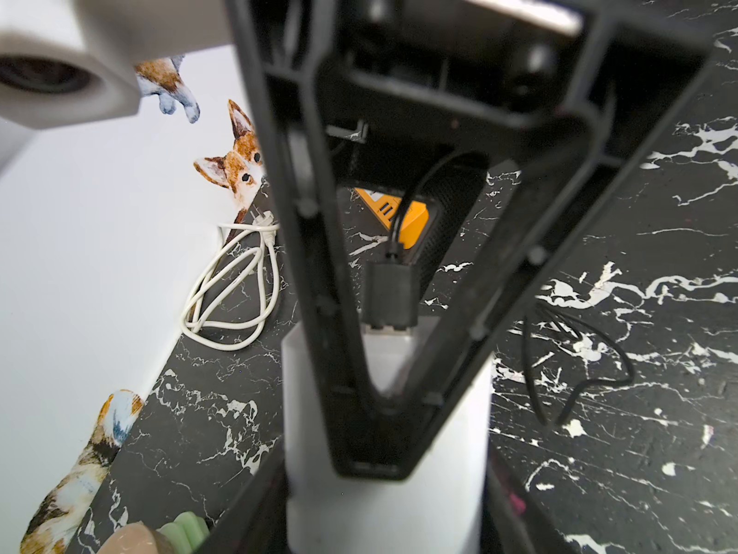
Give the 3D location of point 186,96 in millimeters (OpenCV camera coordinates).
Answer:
(-293, -273, 511)

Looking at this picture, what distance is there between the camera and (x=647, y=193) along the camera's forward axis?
26.1cm

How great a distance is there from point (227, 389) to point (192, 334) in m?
0.104

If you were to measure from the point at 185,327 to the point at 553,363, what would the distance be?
1.533 ft

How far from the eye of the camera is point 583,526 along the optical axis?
60 mm

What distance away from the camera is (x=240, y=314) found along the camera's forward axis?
1.464 feet

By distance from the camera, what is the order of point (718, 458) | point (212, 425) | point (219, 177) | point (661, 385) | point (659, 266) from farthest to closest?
point (219, 177), point (212, 425), point (659, 266), point (661, 385), point (718, 458)

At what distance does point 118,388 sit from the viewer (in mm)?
462

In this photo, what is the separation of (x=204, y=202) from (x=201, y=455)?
0.366m

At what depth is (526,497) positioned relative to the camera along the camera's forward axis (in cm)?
7.1

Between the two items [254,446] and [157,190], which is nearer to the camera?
[254,446]

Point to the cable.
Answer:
(388,287)

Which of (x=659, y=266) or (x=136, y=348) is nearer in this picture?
(x=659, y=266)

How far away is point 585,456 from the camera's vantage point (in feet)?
0.684

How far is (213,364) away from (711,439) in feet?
1.588

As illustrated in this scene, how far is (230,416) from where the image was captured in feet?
1.228

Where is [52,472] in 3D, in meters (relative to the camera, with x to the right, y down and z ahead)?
(-0.395, 0.228, 0.414)

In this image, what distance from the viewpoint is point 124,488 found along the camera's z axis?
0.402 meters
